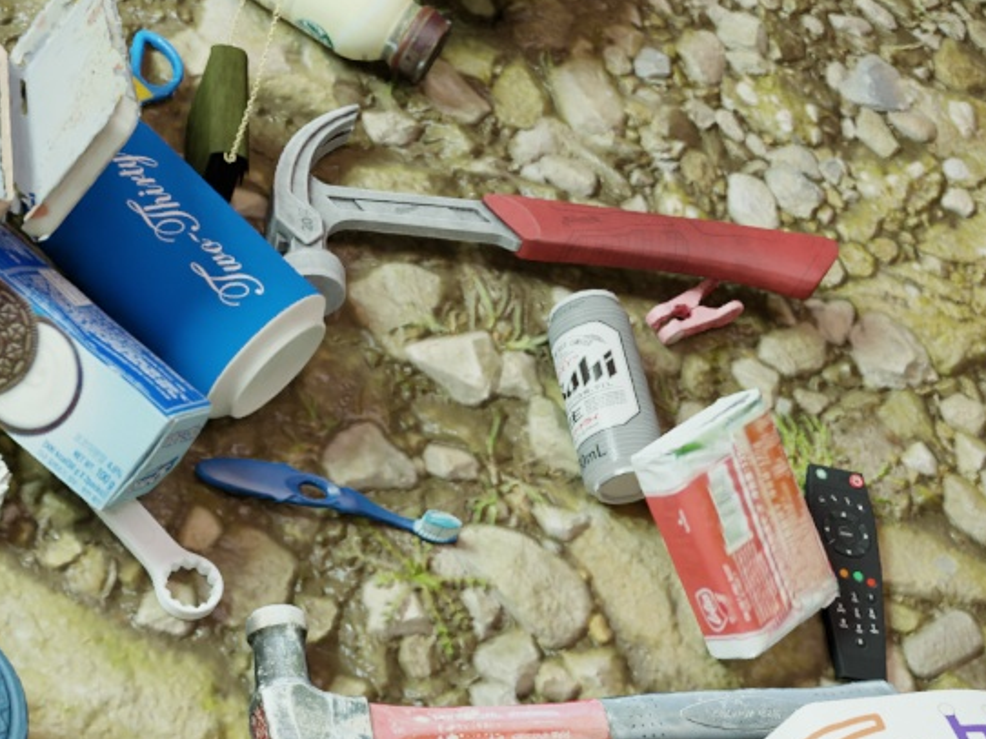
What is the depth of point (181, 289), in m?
0.755
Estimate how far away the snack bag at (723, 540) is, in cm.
81.7
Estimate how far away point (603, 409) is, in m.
0.834
